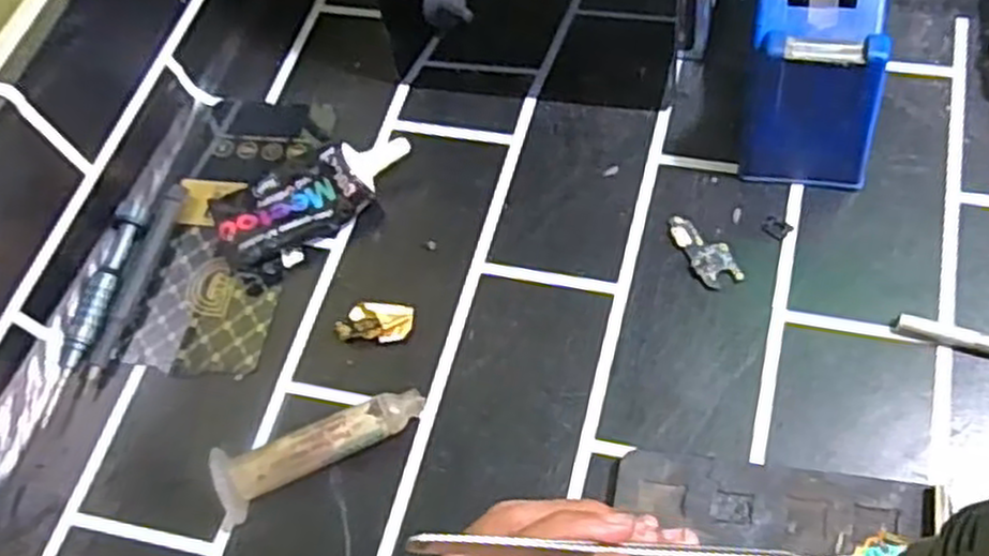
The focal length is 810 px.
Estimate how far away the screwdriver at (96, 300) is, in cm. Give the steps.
Edges: (136, 199), (60, 379)
Real span across the line of sight ≈ 9.2 cm
Apparent span = sqrt((136 - 60)^2 + (379 - 199)^2) = 195 px
Distance = focal length * real span / apparent span = 810 * 9.2 / 195 = 38.2 cm
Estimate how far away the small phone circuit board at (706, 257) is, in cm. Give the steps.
Edges: (672, 216), (719, 288)
Real span across the line of sight ≈ 4.0 cm
Apparent span = sqrt((719 - 672)^2 + (288 - 216)^2) = 86 px
Distance = focal length * real span / apparent span = 810 * 4.0 / 86 = 37.7 cm
